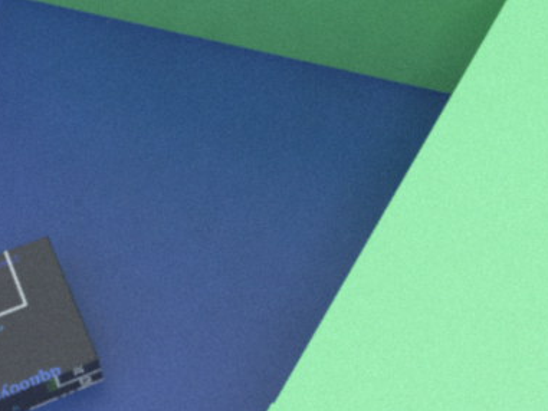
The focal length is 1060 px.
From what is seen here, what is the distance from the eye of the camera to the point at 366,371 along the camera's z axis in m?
0.28

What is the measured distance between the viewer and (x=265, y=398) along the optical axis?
548 millimetres

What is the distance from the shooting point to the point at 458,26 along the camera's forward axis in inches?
23.65

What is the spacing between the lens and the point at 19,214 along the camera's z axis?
595 mm

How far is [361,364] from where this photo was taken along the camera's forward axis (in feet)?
0.91

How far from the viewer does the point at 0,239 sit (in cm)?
58.7

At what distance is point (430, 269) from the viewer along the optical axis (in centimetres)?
29.2
